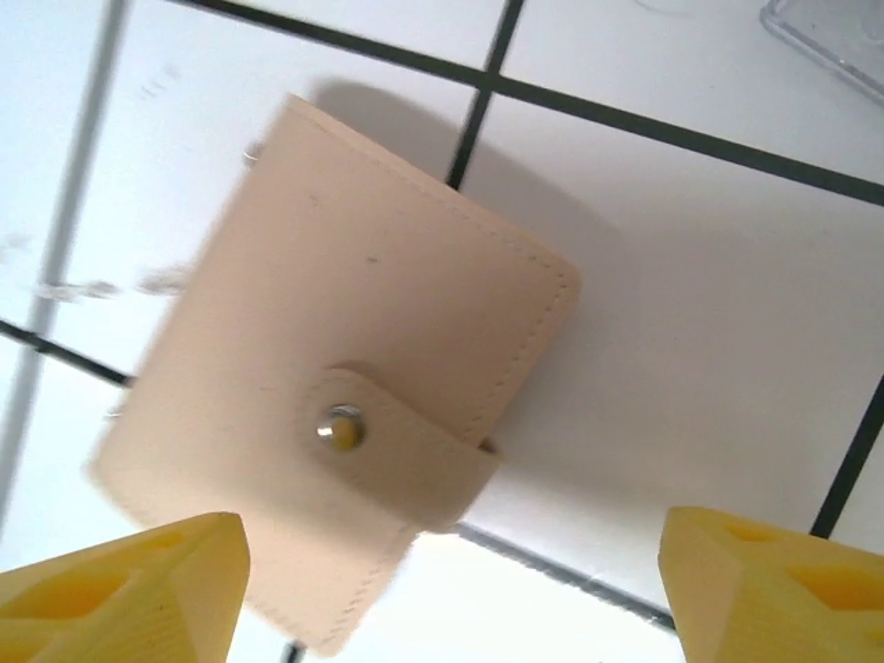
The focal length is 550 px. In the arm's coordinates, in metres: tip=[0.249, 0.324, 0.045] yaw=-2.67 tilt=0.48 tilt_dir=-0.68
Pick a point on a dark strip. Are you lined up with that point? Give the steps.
Dark strip: at (873, 420)
Where the gripper would land: (474, 498)
Offset right in the picture ≈ 0.081 m
Offset up in the picture ≈ 0.015 m
Picture right, in the arm's axes = (cos(yaw), sin(yaw)) = (cos(-2.67), sin(-2.67)) = (-0.891, -0.454)
Picture up, in the arm's axes = (-sin(yaw), cos(yaw)) = (0.454, -0.891)
Move = offset right × picture right + offset up × picture up = 0.081 × (-0.891, -0.454) + 0.015 × (0.454, -0.891) = (-0.065, -0.050) m
Goal = tip + move = (0.249, 0.324) + (-0.065, -0.050) = (0.184, 0.274) m
Length of the move = √((-0.065)² + (-0.050)²) = 0.082 m
Lined up (within 0.02 m)? 0.082 ≥ 0.02, so no
